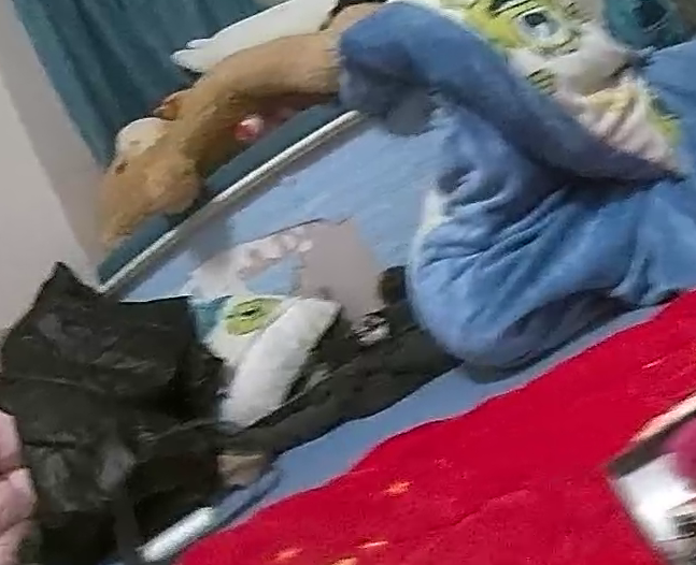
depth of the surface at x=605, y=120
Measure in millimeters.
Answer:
It's about 760 mm away.
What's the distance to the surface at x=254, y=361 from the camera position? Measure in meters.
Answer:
It's roughly 1.28 m from the lens.
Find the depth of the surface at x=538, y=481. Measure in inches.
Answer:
The surface at x=538, y=481 sits about 19 in away.
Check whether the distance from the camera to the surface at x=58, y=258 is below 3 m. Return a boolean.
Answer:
True
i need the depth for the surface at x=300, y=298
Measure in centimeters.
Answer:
I'd say 142 cm.
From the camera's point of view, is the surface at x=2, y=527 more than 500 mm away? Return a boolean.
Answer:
True
